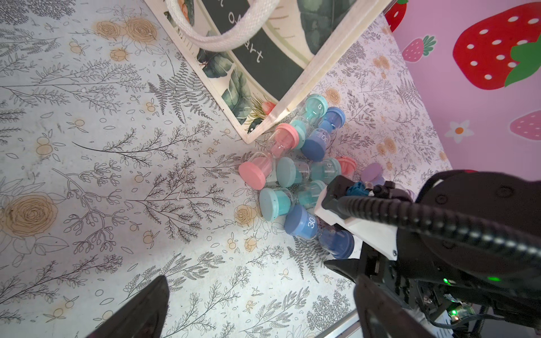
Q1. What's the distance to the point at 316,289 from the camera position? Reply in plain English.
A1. Close to 282 mm.

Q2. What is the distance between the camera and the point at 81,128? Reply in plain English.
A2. The point at 81,128 sits about 223 mm away.

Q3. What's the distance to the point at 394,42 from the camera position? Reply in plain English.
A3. Approximately 605 mm.

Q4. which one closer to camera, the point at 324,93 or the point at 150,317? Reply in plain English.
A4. The closer one is the point at 150,317.

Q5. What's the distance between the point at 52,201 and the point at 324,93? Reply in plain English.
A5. Close to 450 mm.

